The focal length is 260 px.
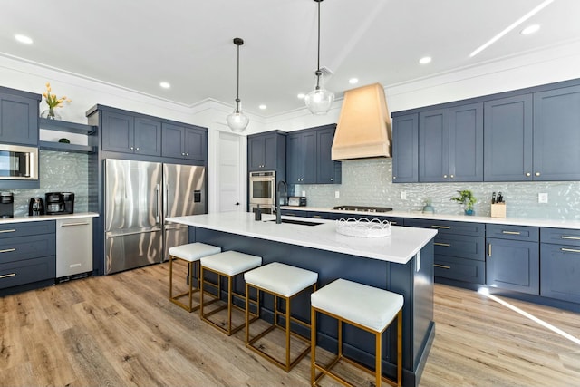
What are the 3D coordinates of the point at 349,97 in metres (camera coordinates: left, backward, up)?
(-1.00, -4.33, 1.61)

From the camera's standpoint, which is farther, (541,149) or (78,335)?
(541,149)

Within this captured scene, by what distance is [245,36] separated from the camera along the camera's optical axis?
2.90 metres

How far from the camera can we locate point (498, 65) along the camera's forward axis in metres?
3.40

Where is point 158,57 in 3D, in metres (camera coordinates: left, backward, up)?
(1.72, -3.36, 1.77)

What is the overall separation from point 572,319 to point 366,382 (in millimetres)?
2368

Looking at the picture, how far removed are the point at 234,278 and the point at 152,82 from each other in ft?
11.2

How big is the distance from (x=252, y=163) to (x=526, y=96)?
14.7ft

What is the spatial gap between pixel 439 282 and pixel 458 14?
306 centimetres

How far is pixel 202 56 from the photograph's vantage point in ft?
11.0

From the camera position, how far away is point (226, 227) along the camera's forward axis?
2342 mm

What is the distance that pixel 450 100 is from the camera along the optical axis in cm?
377

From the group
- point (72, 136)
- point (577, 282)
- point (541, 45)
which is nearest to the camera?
point (577, 282)

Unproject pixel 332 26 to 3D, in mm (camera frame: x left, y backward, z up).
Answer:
(-441, -2699, 1744)

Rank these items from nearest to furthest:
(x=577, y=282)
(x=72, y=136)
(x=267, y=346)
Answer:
(x=267, y=346) < (x=577, y=282) < (x=72, y=136)

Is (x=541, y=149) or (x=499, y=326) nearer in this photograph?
(x=499, y=326)

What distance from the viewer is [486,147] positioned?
3289 millimetres

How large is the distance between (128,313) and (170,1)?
117 inches

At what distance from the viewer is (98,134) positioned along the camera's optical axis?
12.1 feet

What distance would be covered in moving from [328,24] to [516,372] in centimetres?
330

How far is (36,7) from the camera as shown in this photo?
7.99 ft

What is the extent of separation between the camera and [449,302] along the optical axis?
2846 millimetres
